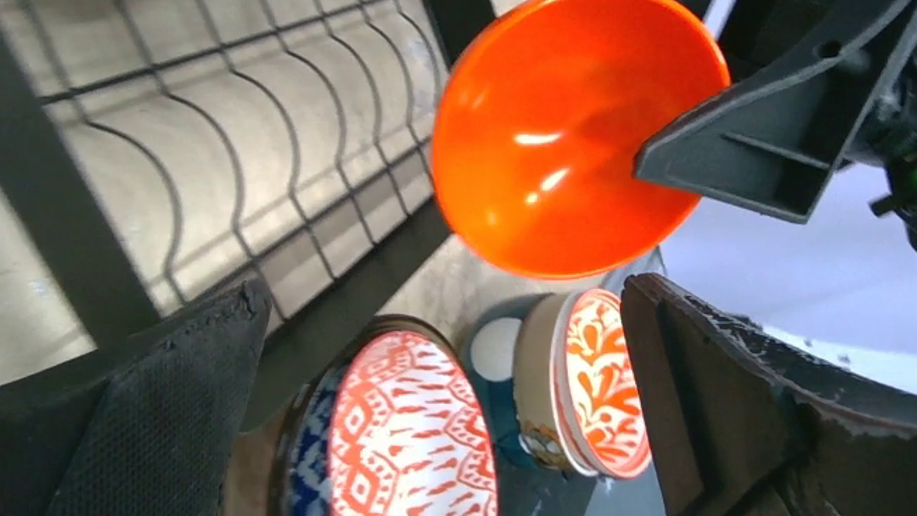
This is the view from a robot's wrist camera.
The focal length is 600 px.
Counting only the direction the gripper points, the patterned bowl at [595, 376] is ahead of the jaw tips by 8 centimeters.
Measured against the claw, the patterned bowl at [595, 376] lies right.
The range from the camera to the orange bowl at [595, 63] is 22 centimeters.
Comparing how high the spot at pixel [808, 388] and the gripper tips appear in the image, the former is lower.
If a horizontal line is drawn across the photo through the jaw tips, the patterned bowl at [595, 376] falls below it.
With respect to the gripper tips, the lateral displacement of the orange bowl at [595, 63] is 5 centimeters to the right.
